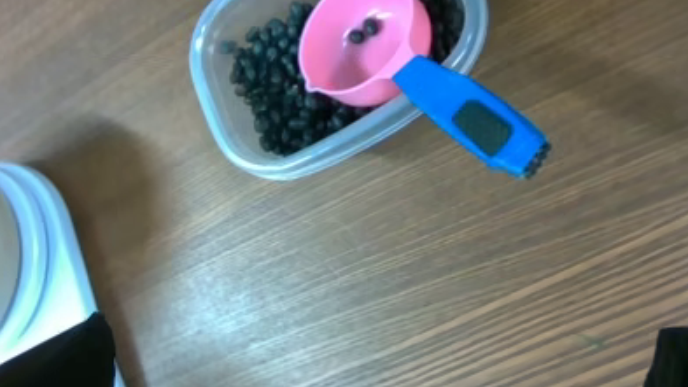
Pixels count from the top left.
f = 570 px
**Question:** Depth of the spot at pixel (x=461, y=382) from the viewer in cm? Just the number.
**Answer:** 32.5

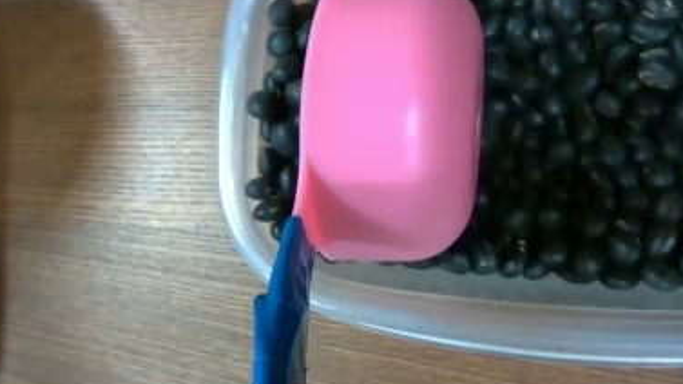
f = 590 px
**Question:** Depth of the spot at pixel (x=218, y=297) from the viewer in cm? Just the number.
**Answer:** 24.3

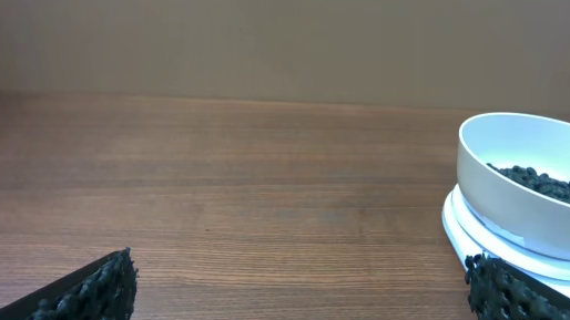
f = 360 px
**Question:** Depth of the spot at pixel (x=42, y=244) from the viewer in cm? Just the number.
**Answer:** 33.0

